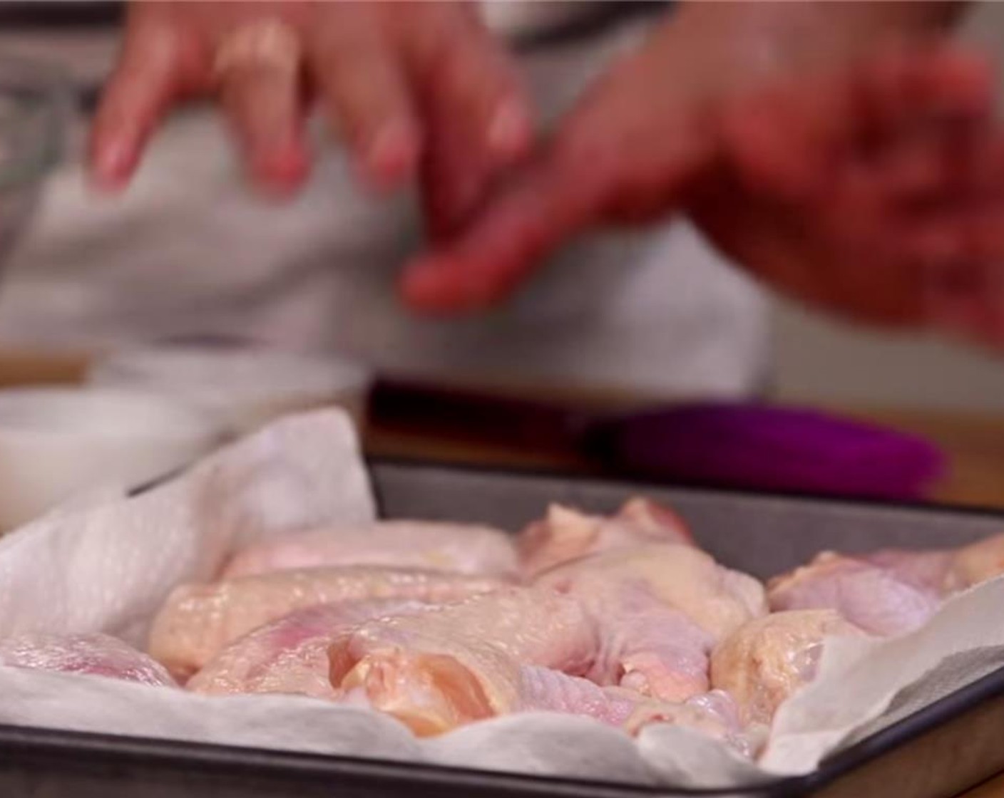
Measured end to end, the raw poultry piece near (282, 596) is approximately 85 mm.
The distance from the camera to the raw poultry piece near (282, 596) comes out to 836 mm.
